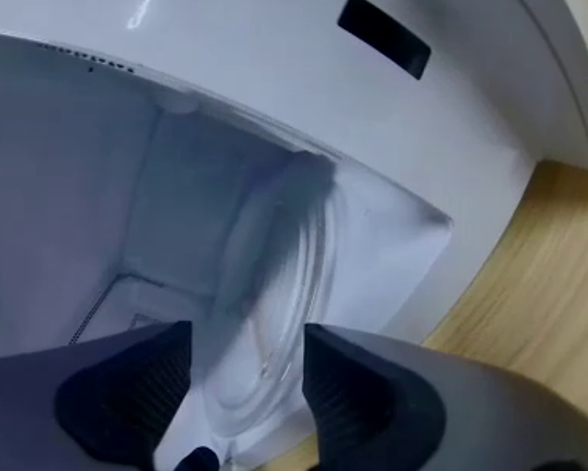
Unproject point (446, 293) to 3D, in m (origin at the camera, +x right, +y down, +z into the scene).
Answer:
(0.055, 0.021, 0.080)

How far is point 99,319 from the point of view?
0.803 feet

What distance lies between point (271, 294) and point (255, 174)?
6.94 inches

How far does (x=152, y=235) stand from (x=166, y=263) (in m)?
0.05

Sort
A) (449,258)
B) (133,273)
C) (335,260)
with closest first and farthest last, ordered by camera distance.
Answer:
(449,258), (335,260), (133,273)

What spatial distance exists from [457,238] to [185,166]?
0.952ft

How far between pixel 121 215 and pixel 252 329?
22.0 centimetres

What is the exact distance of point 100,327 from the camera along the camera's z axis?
24.1cm

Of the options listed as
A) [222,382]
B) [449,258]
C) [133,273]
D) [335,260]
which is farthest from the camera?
[133,273]

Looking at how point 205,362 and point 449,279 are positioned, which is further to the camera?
point 205,362

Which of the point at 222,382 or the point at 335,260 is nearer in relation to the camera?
the point at 335,260

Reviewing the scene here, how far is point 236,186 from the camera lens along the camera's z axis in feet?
1.02

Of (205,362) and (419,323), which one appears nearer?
(419,323)

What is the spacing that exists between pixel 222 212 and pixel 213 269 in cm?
10.3

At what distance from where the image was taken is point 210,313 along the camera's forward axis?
34.3 centimetres

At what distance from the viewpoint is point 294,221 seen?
0.611 feet

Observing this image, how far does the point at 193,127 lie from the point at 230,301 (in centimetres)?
22.2

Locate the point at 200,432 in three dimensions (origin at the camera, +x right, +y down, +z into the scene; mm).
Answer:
(-86, 209, 196)

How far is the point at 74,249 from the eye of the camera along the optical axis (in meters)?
0.17

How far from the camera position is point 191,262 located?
34.9cm

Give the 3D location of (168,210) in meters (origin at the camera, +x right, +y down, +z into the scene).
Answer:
(-0.176, -0.034, 0.298)

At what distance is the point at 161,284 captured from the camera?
1.131 ft

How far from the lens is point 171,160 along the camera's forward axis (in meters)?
0.26
